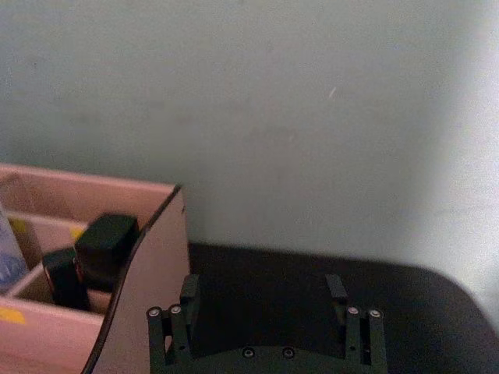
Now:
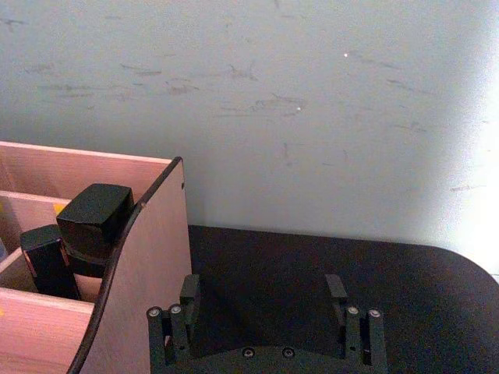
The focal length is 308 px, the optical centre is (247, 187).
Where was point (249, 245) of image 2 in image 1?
[245, 262]
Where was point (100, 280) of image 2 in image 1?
[109, 295]
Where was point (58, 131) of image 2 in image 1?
[71, 155]
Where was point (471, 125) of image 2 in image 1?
[450, 153]
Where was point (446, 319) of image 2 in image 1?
[427, 335]
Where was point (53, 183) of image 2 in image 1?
[67, 205]
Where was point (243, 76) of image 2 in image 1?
[240, 109]
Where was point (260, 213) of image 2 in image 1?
[257, 232]
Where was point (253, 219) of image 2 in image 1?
[250, 237]
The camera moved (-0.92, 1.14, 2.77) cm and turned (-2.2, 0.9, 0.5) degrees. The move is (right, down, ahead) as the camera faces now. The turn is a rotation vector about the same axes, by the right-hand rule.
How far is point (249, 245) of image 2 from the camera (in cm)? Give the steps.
Same point in image 1: (245, 262)
Lens distortion: small
With the camera's turn undone = (245, 262) rotated by (2.2, -0.9, -0.5) degrees = (241, 250)
Shift in x = 241 - 249 = -8 px, too small to triangulate
Depth by eye ≈ 35.6 cm
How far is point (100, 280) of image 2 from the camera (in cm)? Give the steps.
Same point in image 1: (109, 295)
Lens distortion: small
With the camera's turn undone = (109, 295) rotated by (2.2, -0.9, -0.5) degrees = (106, 284)
Shift in x = 106 - 100 = 6 px, too small to triangulate
Depth by eye ≈ 17.4 cm
